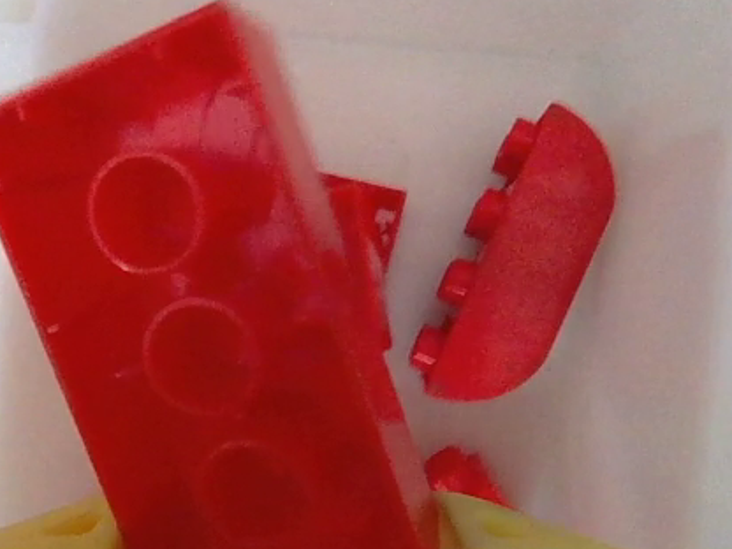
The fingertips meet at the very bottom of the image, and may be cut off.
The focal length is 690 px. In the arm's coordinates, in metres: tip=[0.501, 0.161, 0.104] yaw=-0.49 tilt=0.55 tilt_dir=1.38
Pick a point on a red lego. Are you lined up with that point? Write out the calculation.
Red lego: pixel (148, 178)
Going straight down, the gripper lands at: (289, 527)
Error right in the picture ≈ -0.009 m
Error up in the picture ≈ 0.043 m
Picture right, in the arm's axes = (cos(yaw), sin(yaw)) = (cos(-0.49), sin(-0.49)) = (0.882, -0.471)
Picture up, in the arm's axes = (-sin(yaw), cos(yaw)) = (0.471, 0.882)
Move = error right × picture right + error up × picture up = -0.009 × (0.882, -0.471) + 0.043 × (0.471, 0.882) = (0.012, 0.042) m
New position = tip + move = (0.501, 0.161) + (0.012, 0.042) = (0.513, 0.203) m
Distance to move = √(0.012² + 0.042²) = 0.044 m
Lined up (within 0.02 m)? 0.044 ≥ 0.02, so no
